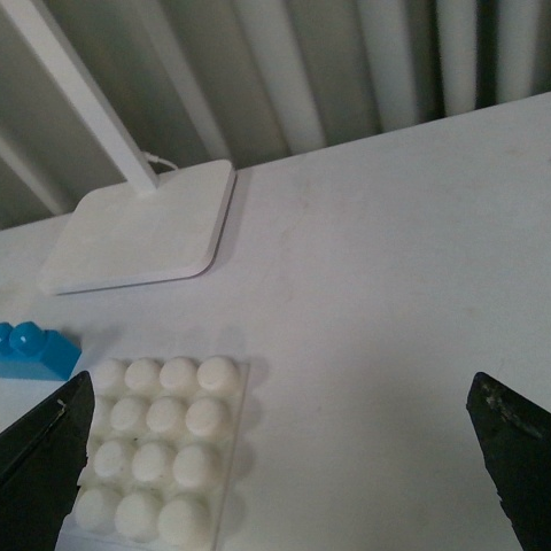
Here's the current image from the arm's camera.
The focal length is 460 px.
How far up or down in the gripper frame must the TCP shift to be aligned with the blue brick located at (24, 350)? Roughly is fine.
16 centimetres down
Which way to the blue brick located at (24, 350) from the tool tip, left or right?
Left
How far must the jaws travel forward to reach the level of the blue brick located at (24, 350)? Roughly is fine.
21 centimetres
